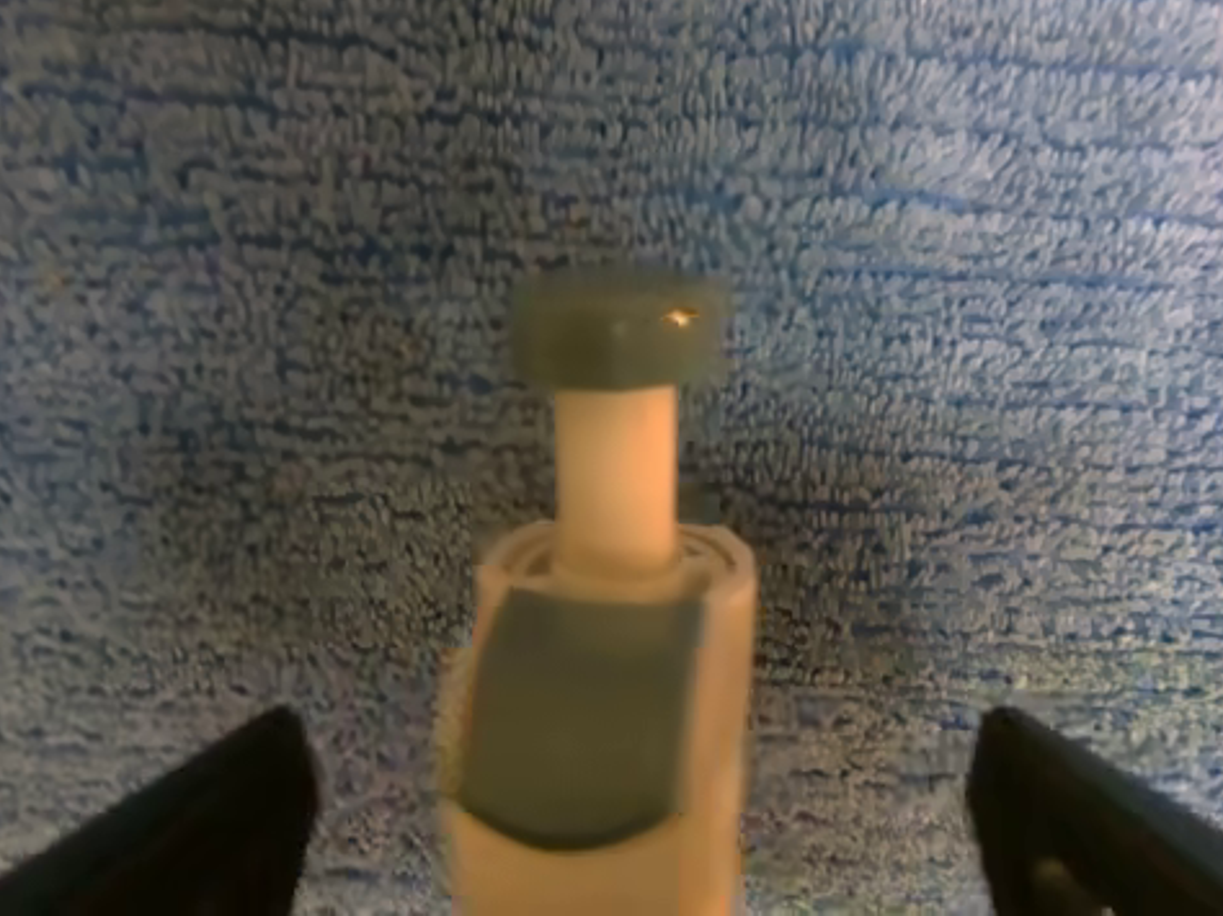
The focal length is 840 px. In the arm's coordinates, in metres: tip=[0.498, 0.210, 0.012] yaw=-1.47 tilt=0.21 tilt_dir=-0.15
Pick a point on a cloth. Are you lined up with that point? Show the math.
Cloth: pixel (1103, 295)
Going straight down, the gripper lands at: (622, 764)
Gap right in the image: about 0.055 m
Gap up in the image: about 0.053 m
Image right, in the arm's axes = (cos(yaw), sin(yaw)) = (cos(-1.47), sin(-1.47)) = (0.101, -0.995)
Image up, in the arm's axes = (-sin(yaw), cos(yaw)) = (0.995, 0.101)
Move = gap right * image right + gap up * image up = 0.055 * (0.101, -0.995) + 0.053 * (0.995, 0.101) = (0.058, -0.049) m
Goal = tip + move = (0.498, 0.210) + (0.058, -0.049) = (0.556, 0.161) m
Length of the move = sqrt(0.058^2 + (-0.049)^2) = 0.076 m
Lined up (within 0.02 m)? 0.076 >= 0.02, so no
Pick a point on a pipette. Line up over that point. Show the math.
Pipette: pixel (597, 736)
Going straight down, the gripper lands at: (622, 764)
Gap right in the image: about -0.002 m
Gap up in the image: about 0.012 m
Image right, in the arm's axes = (cos(yaw), sin(yaw)) = (cos(-1.47), sin(-1.47)) = (0.101, -0.995)
Image up, in the arm's axes = (-sin(yaw), cos(yaw)) = (0.995, 0.101)
Move = gap right * image right + gap up * image up = -0.002 * (0.101, -0.995) + 0.012 * (0.995, 0.101) = (0.012, 0.003) m
Goal = tip + move = (0.498, 0.210) + (0.012, 0.003) = (0.510, 0.213) m
Length of the move = sqrt(0.012^2 + 0.003^2) = 0.012 m
Lined up already (within 0.02 m)? 0.012 < 0.02, so yes
